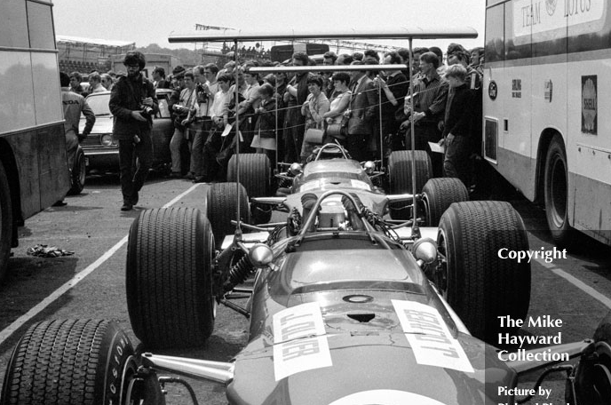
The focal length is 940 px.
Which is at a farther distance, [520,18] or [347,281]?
[520,18]

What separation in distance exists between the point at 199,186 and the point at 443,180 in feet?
26.2

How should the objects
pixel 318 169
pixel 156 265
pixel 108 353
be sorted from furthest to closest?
pixel 318 169 → pixel 156 265 → pixel 108 353

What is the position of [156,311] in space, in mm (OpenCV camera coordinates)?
(-895, 655, 5649)

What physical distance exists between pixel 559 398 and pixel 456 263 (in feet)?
3.50

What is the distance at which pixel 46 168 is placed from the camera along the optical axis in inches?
374

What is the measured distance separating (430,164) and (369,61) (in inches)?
147

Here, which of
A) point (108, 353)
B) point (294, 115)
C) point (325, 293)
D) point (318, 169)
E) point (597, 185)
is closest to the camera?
point (108, 353)

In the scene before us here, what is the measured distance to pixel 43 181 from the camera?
9386mm

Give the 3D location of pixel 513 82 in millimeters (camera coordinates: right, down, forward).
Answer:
(2396, -1385, 10743)

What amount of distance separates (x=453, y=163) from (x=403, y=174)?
1.46 metres

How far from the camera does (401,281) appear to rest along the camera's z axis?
4314 millimetres

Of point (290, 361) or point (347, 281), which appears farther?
point (347, 281)

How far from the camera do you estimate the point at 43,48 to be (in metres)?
9.71

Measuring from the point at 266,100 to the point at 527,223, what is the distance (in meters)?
5.15

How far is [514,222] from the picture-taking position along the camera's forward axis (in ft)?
19.2

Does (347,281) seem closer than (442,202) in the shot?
Yes

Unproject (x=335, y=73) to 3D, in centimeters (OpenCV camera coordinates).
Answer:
(42, -182, 1323)

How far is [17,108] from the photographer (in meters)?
8.69

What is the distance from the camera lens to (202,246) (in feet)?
18.9

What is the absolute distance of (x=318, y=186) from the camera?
8.89 metres

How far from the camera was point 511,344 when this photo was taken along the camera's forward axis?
19.7 feet

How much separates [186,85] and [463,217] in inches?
517
